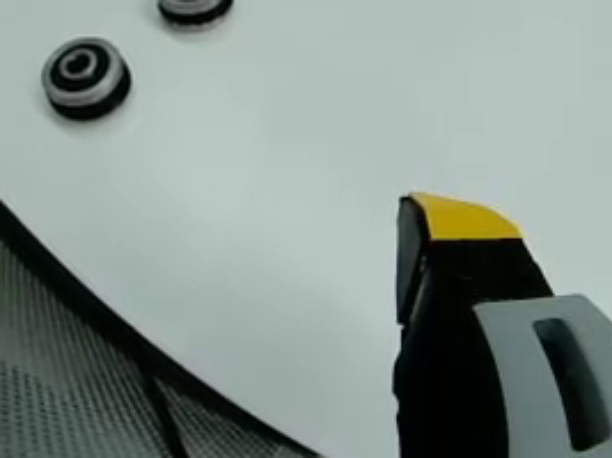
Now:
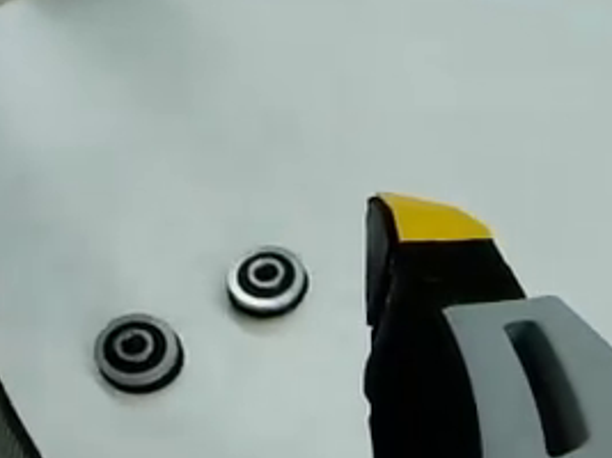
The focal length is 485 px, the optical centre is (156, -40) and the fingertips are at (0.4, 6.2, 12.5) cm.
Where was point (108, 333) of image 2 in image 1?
[53, 60]
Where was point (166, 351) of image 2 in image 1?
[109, 65]
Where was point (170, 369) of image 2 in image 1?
[117, 84]
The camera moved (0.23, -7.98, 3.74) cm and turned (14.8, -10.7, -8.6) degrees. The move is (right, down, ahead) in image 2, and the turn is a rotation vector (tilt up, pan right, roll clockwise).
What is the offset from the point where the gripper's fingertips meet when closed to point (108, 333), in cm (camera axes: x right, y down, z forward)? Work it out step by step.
Match in image 1: (53, 60)
Lens distortion: too large to triangulate
Depth: about 19.2 cm
Right of the camera: about -2.4 cm
Down from the camera: about 18.9 cm
Offset = (right, down, depth) - fingertips = (-2.4, 18.9, 19.2) - (0.4, 6.2, 12.5) = (-2.8, 12.7, 6.7) cm
Between the fingers? no
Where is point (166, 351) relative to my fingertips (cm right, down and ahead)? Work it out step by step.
Match in image 1: (109, 65)
Lens distortion: too large to triangulate
Depth: about 17.8 cm
Right of the camera: about 0.4 cm
Down from the camera: about 18.8 cm
Offset = (right, down, depth) - fingertips = (0.4, 18.8, 17.8) - (0.4, 6.2, 12.5) = (0.0, 12.6, 5.3) cm
Between the fingers? no
